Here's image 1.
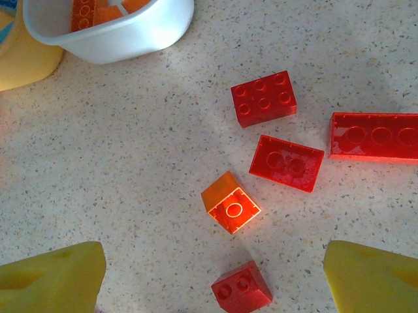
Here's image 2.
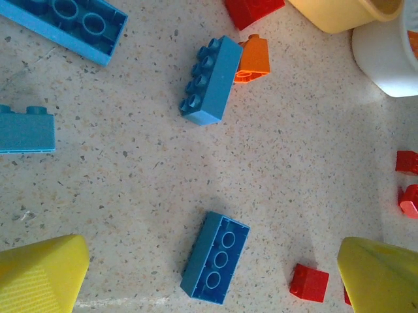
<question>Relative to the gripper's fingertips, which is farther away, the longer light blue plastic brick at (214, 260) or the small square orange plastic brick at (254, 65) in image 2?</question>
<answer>the small square orange plastic brick</answer>
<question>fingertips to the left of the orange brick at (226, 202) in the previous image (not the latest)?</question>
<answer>yes</answer>
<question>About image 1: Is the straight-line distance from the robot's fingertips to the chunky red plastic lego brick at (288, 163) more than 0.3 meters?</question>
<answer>no</answer>
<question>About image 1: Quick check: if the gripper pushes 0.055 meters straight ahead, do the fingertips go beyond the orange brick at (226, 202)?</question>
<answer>no</answer>
